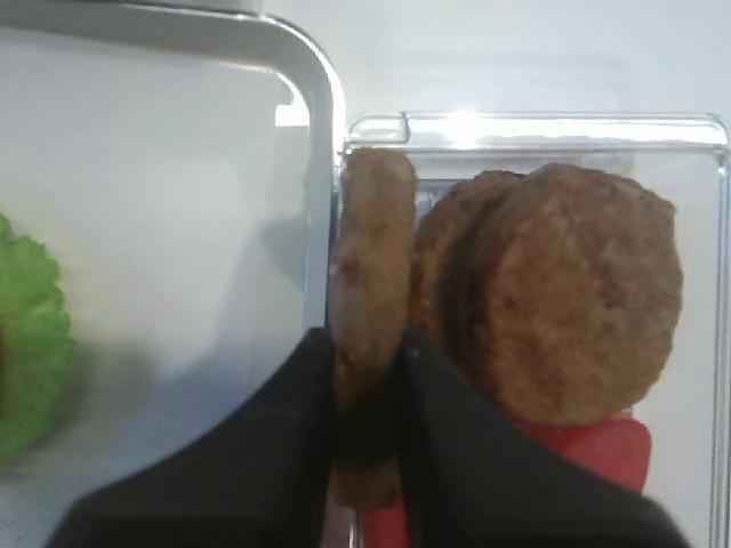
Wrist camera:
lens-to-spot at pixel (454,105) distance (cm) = 22.4
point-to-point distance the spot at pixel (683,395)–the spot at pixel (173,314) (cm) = 22.0
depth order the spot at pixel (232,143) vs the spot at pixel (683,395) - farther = spot at pixel (683,395)
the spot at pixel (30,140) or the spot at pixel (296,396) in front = spot at pixel (296,396)
